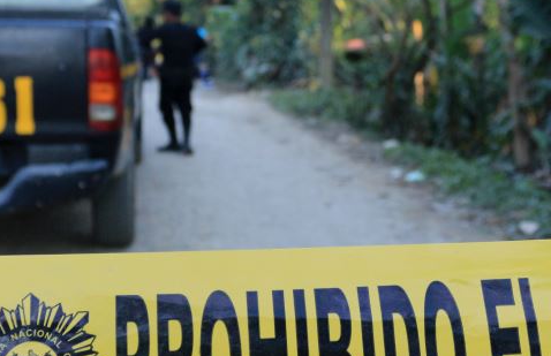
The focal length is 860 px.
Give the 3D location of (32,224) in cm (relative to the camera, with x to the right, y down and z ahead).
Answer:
(-174, 33, 620)

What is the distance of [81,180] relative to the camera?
4.57 m

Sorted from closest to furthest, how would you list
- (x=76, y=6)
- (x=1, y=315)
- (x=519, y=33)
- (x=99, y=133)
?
(x=1, y=315) → (x=99, y=133) → (x=76, y=6) → (x=519, y=33)

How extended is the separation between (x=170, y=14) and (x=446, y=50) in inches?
128

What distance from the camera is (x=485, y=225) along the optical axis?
6.89 metres

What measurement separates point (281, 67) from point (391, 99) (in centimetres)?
915

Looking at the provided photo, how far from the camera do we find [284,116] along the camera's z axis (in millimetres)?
14215

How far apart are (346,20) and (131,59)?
10996 millimetres

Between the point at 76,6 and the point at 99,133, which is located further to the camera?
the point at 76,6

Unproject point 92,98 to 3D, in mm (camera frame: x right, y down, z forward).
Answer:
(-965, -421, 4530)

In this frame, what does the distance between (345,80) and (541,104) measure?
745 cm

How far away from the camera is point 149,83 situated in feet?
81.3

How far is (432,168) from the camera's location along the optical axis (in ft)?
28.7

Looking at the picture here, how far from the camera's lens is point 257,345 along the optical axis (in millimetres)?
1797

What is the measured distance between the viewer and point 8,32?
4367mm

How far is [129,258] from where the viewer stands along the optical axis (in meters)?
1.84

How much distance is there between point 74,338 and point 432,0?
1009 cm

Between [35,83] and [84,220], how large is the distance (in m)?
2.13

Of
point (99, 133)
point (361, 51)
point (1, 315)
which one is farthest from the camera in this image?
point (361, 51)

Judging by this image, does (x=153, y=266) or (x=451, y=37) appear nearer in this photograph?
(x=153, y=266)

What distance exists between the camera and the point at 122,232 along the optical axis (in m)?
5.39

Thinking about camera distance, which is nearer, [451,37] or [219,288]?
[219,288]

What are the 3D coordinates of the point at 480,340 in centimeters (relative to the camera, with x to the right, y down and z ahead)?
(44, 35, 185)
